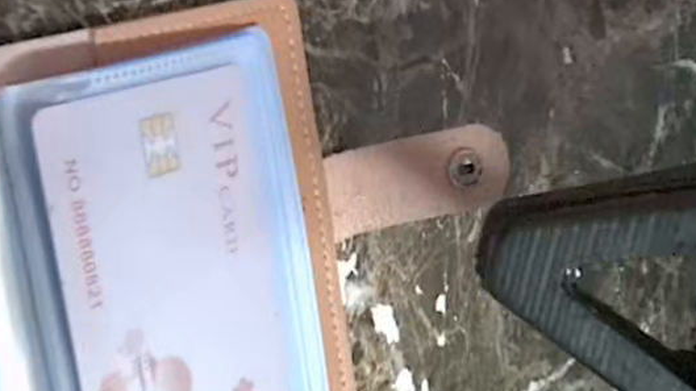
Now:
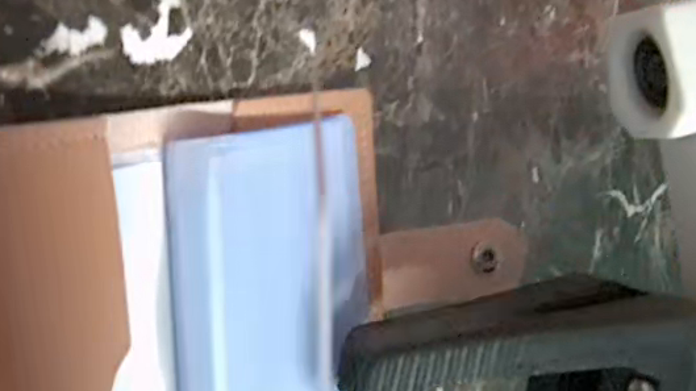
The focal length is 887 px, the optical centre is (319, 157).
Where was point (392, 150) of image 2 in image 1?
[355, 52]
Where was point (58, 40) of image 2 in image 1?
out of view
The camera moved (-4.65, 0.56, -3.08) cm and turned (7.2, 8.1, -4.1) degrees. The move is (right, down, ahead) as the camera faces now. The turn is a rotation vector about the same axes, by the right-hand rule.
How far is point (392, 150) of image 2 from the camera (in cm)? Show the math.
Same point in image 1: (355, 52)
Lens distortion: small
With the camera's turn undone = (355, 52) rotated by (-7.2, -8.1, 4.1) degrees = (233, 162)
Shift in x = 233 − 392 = -159 px
Pixels from centre = 233 − 319 = -86 px
Depth = (focal length × move right − pixels from centre × move ahead) ÷ shift = (887 × (-4.65) − (-86) × (-3.08)) ÷ (-159) = (-4124.55 − 264.88) ÷ (-159) = -4389.43 ÷ (-159) = 27.6 cm
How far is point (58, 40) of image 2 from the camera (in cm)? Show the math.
Same point in image 1: out of view, so can't triangulate
Depth ≈ 16.6 cm
